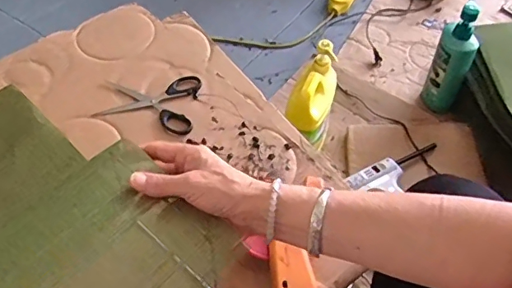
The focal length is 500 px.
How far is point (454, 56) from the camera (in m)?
1.035
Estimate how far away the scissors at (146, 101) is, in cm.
69.7
